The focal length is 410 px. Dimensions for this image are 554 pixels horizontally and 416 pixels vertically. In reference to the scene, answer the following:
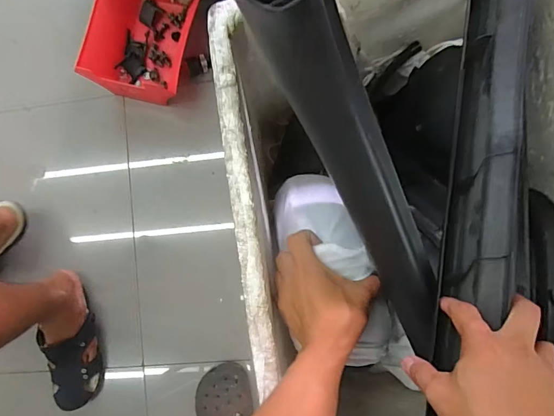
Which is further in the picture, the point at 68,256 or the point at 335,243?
the point at 68,256

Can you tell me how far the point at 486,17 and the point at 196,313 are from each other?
760mm

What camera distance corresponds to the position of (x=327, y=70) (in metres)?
0.319

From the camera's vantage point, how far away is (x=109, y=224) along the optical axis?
88.1 centimetres

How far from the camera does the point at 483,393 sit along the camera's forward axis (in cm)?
30.8

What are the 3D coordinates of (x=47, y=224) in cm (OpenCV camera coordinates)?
(-50.1, 3.7, 85.5)

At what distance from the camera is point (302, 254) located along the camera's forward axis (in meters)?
0.459

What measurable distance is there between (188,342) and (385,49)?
704 millimetres

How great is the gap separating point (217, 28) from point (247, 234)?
0.791 ft

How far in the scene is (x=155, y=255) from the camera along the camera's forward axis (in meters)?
0.896

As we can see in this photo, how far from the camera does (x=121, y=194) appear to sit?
0.886m

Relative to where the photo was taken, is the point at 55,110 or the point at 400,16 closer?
the point at 400,16

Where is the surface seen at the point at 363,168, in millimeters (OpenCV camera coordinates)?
(74, -32, 375)

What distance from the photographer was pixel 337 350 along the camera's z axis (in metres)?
0.399

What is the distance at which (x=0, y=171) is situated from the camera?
110.3 cm

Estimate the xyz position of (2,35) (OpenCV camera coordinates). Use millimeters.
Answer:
(-702, -435, 1038)

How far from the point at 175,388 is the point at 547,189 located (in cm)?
77.0

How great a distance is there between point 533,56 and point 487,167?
0.217 metres

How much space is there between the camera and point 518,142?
395mm

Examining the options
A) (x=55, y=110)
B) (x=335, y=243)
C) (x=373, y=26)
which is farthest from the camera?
(x=55, y=110)

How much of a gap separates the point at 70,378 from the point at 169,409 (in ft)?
0.731

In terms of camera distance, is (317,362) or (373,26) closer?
(317,362)

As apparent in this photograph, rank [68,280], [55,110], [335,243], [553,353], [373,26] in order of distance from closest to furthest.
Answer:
[553,353]
[335,243]
[373,26]
[68,280]
[55,110]
